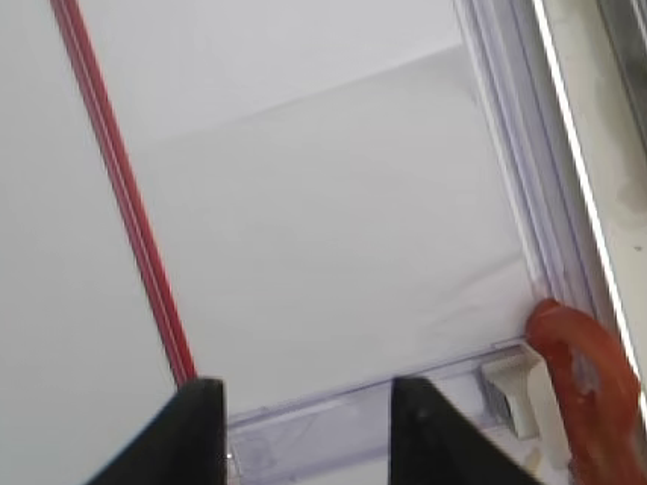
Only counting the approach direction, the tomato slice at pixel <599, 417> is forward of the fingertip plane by 15 cm.
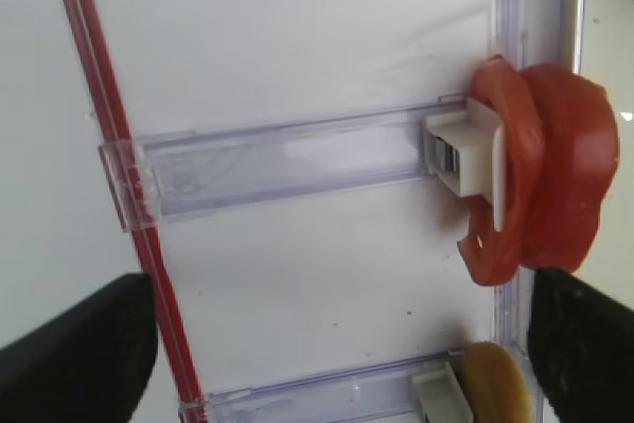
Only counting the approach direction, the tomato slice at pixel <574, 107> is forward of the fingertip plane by 7 cm.
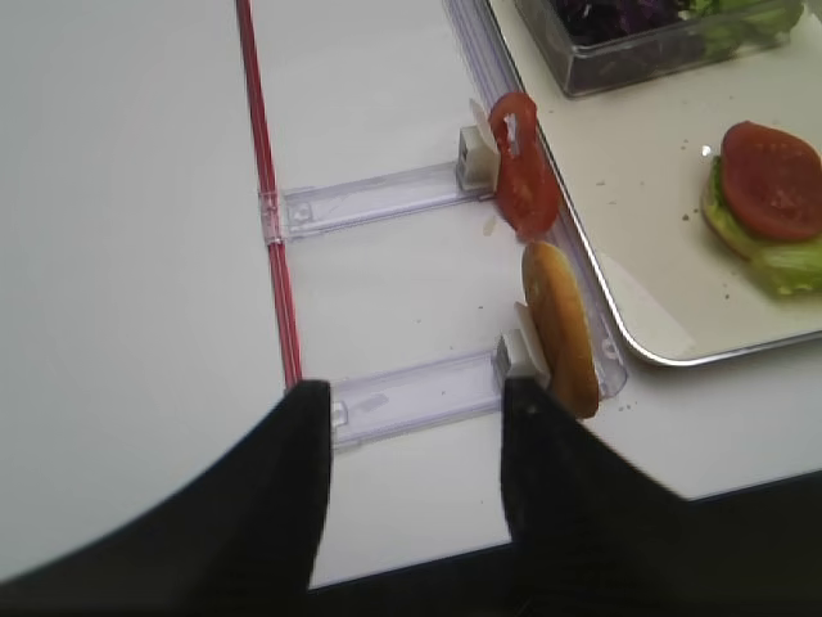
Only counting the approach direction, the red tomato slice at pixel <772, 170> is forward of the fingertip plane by 27 cm.
